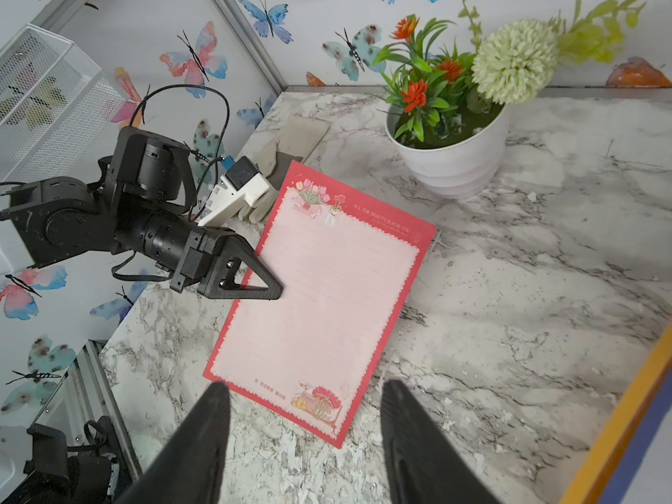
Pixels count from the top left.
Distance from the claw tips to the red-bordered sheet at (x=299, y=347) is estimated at 24.0 cm.
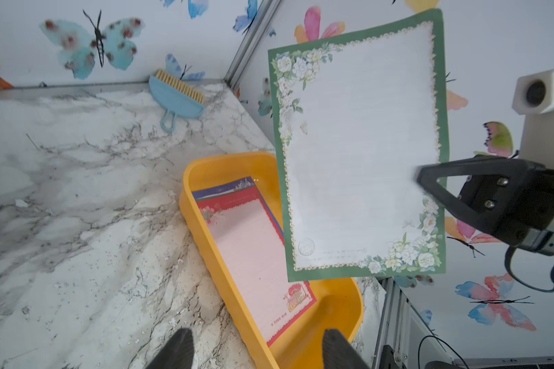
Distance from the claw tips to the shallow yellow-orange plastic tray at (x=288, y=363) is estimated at 31.9 cm.
